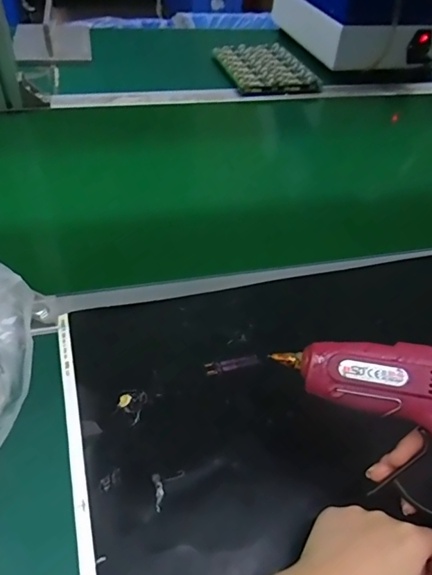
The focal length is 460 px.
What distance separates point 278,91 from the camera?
77.0 centimetres

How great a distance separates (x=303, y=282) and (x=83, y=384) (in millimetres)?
235

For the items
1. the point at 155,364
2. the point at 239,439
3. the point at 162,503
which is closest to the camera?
the point at 162,503

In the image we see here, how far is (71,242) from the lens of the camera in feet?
2.935

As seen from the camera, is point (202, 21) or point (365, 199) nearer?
point (365, 199)

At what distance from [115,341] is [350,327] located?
8.71 inches

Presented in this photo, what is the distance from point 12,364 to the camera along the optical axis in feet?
1.063

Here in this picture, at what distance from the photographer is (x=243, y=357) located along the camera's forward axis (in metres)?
0.401

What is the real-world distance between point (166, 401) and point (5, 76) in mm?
553

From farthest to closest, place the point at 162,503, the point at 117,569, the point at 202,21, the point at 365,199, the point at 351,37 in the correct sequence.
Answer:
the point at 202,21, the point at 365,199, the point at 351,37, the point at 162,503, the point at 117,569

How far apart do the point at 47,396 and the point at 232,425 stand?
14.9cm

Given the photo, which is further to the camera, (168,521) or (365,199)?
(365,199)

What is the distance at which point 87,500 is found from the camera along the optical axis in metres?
0.308

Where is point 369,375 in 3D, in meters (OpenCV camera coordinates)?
(0.098, 0.056, 0.290)

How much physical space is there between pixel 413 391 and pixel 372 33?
708 millimetres

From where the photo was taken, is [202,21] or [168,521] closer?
[168,521]

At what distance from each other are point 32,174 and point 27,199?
1.90 inches

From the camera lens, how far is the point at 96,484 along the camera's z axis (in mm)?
315

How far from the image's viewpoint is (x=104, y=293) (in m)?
0.445

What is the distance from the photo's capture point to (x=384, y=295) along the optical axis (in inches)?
18.34

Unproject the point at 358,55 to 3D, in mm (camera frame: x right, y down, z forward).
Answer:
(249, -406, 811)

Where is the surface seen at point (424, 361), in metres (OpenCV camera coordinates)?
(0.131, 0.047, 0.286)

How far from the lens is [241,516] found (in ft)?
1.011
